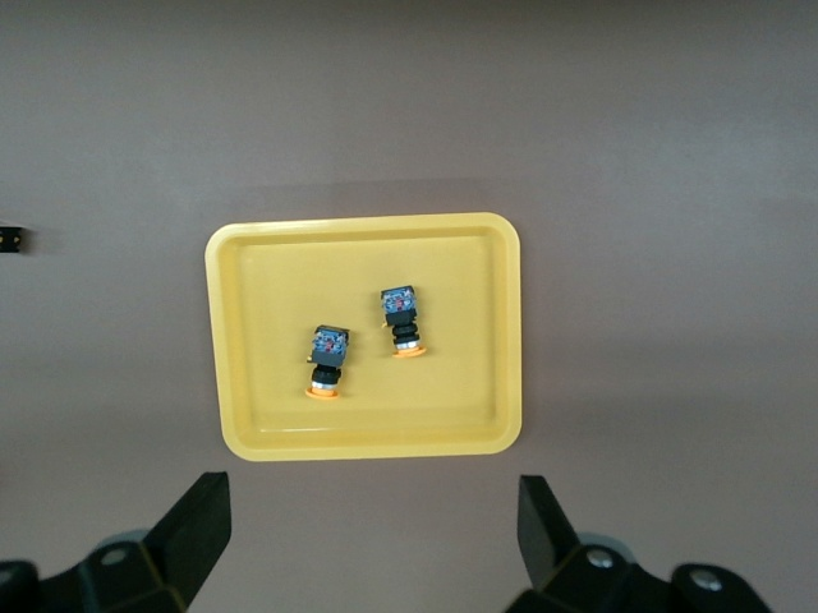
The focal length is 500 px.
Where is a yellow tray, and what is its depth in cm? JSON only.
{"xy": [283, 277], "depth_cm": 55.6}
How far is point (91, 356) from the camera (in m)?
0.571
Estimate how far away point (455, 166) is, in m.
0.538
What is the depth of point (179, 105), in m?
0.534
